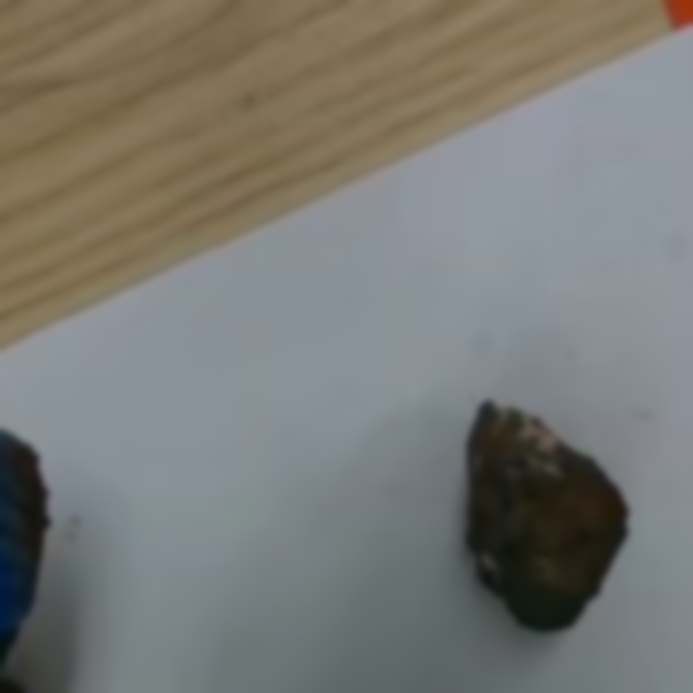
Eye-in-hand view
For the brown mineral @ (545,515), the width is 2 cm.
